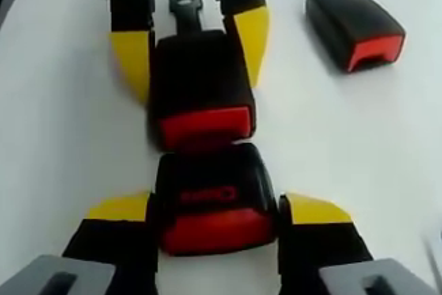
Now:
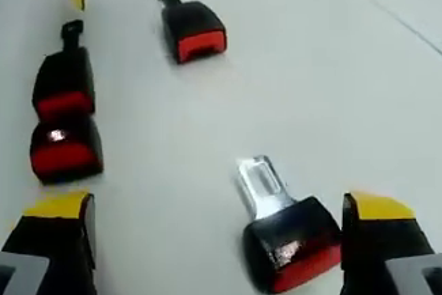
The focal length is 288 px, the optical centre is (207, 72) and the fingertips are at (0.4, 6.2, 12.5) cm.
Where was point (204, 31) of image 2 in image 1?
[384, 35]
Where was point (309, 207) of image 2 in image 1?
out of view
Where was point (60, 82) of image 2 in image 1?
[192, 84]
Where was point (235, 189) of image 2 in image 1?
[425, 249]
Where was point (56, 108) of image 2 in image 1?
[206, 128]
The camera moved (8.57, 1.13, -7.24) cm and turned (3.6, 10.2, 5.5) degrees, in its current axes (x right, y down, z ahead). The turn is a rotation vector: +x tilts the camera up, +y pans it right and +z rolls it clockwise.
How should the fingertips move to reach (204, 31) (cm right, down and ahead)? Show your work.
Match in image 1: (384, 35)
Lens distortion: too large to triangulate
Depth ≈ 25.4 cm
Right of the camera = (x - centre x) · depth / focal length = (204 - 207) · 25.4 / 288 = -0.3 cm
Down from the camera = (y - centre y) · depth / focal length = (31 - 72) · 25.4 / 288 = -3.6 cm
Offset = (right, down, depth) - fingertips = (-0.3, -3.6, 25.4) - (0.4, 6.2, 12.5) = (-0.7, -9.8, 12.9) cm
Would closing now pinch that exact spot? no
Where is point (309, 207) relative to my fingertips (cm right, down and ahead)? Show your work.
Match in image 1: out of view, so can't triangulate
Depth ≈ 13.8 cm
Right of the camera ≈ 5.6 cm
Down from the camera ≈ 7.4 cm
Offset = (right, down, depth) - fingertips = (5.6, 7.4, 13.8) - (0.4, 6.2, 12.5) = (5.2, 1.2, 1.3) cm
Would closing now pinch that exact spot? no
